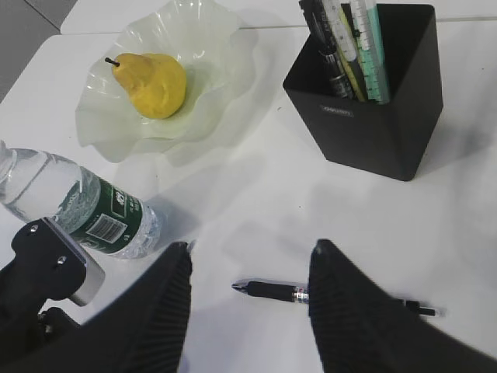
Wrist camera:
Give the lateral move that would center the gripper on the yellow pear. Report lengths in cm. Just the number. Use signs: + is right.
-9.6
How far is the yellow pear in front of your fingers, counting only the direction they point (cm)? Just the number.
31.6
